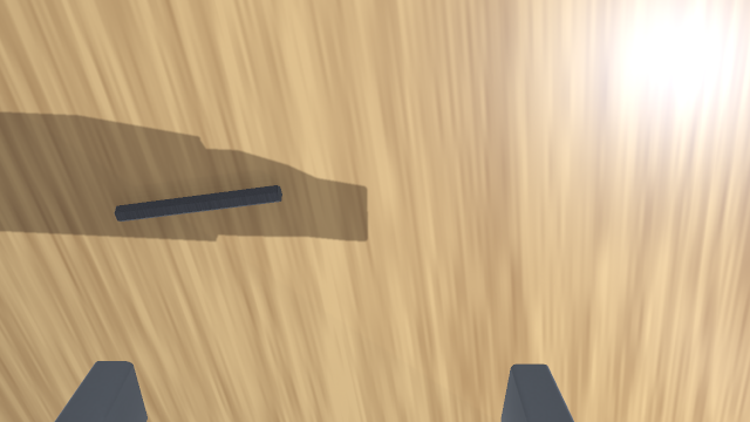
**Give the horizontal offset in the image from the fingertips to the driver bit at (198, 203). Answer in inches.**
Left 2.0 in

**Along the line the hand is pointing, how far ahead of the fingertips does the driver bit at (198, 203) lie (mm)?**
80 mm

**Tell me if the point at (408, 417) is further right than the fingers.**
Yes

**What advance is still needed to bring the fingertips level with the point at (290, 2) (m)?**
0.086 m

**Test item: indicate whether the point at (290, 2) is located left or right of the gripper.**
Left

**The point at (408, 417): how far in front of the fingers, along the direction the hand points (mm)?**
77 mm

